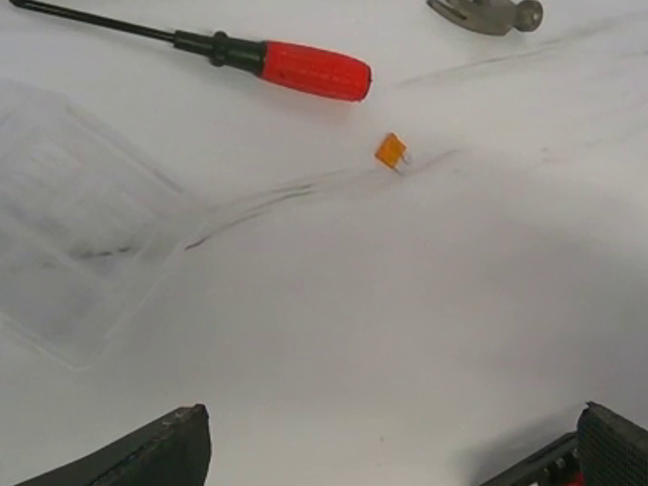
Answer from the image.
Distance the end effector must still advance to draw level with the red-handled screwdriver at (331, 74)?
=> About 231 millimeters along the axis.
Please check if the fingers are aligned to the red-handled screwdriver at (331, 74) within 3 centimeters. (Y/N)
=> N
